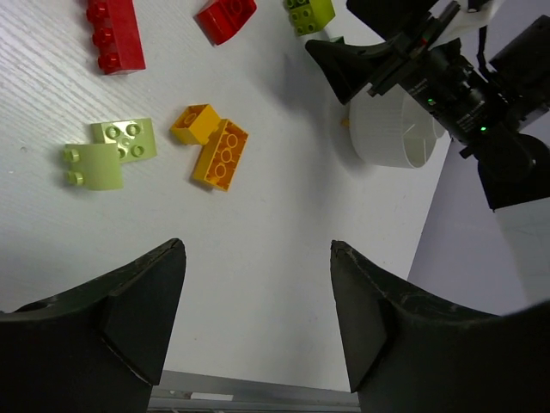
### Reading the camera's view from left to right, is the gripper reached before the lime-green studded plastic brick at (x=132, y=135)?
no

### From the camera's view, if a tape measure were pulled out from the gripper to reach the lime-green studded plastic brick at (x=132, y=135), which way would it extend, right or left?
left

